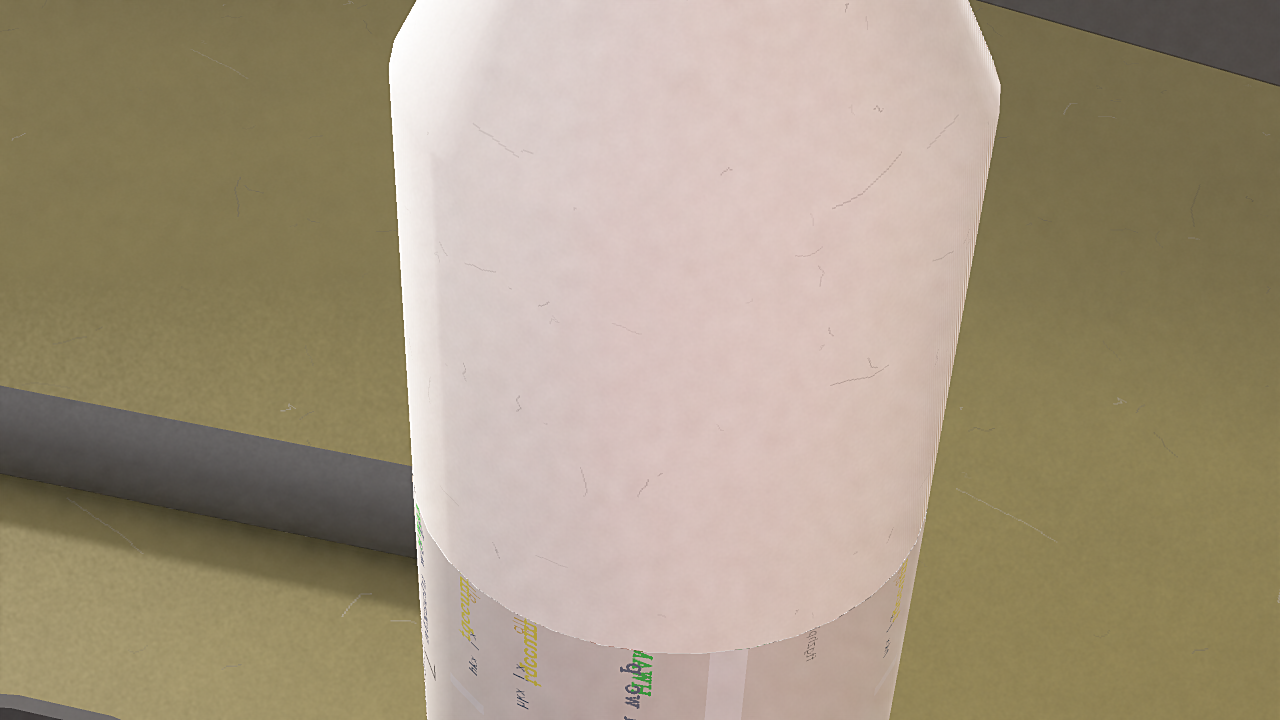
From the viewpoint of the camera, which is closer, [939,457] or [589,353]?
[589,353]

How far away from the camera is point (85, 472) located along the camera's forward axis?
513 mm

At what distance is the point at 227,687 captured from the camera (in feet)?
1.56

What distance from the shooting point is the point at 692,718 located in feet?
0.95

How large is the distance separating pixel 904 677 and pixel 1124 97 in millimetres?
326

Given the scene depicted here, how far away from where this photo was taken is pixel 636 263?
0.23 m

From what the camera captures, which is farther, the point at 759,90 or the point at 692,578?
the point at 692,578

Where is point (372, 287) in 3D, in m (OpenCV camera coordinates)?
(-0.089, -0.024, 0.610)

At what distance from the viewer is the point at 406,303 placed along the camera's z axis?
277mm

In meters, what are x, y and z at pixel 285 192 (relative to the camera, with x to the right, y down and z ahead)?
(-0.126, -0.060, 0.652)

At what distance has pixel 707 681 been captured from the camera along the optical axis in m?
0.28

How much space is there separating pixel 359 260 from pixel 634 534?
0.37 meters

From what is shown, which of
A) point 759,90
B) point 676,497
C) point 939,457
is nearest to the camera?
point 759,90

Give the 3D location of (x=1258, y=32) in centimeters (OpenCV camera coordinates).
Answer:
(16.0, -8.5, 47.5)

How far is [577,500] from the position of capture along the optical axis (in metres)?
0.26

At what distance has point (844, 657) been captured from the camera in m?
0.30

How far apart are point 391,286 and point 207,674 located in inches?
6.81

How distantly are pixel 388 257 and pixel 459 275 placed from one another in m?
0.38

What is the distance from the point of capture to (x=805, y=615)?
0.28 m

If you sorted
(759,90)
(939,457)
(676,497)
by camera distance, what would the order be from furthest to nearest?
(939,457) → (676,497) → (759,90)

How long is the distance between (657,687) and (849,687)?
0.120ft

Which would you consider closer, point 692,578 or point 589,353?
point 589,353

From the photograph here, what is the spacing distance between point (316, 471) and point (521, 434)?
0.25 metres
